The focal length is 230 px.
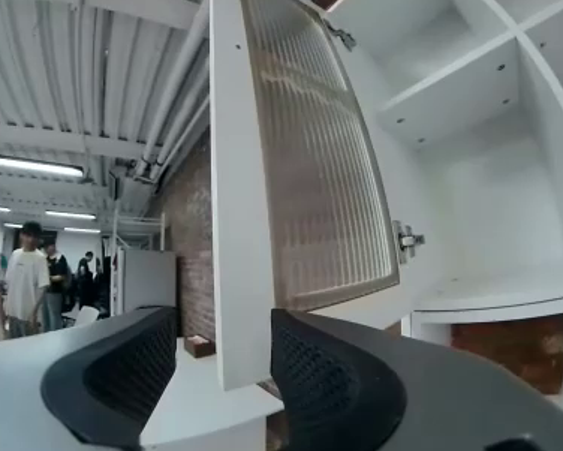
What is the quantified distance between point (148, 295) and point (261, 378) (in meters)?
2.03

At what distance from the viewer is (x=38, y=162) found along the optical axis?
164.5cm

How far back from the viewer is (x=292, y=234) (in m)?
0.20

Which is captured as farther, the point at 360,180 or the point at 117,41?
the point at 117,41

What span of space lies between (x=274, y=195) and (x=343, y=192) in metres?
0.10

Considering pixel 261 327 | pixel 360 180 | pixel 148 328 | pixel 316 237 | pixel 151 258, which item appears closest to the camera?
pixel 148 328

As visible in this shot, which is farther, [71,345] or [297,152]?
[297,152]

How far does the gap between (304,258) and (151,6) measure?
1.55 meters

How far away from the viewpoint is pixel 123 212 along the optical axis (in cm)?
371.8

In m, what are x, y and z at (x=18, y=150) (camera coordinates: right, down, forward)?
(-3.611, -0.959, 1.699)

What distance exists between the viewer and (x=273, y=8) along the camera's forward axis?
287 mm

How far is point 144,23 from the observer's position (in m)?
0.98

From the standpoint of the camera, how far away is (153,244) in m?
2.95

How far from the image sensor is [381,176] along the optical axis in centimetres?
33.7

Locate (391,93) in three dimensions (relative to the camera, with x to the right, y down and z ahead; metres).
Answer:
(0.285, -0.310, 0.494)

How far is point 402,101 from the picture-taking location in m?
0.33

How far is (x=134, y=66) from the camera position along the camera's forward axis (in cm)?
129.5

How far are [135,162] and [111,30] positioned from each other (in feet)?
6.66

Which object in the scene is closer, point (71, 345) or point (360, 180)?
point (71, 345)

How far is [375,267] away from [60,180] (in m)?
4.48

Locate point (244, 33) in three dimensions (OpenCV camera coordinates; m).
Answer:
(-0.035, -0.241, 0.224)

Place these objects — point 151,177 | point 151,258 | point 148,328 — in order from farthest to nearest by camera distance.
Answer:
point 151,177
point 151,258
point 148,328

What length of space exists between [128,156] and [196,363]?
242.9 centimetres
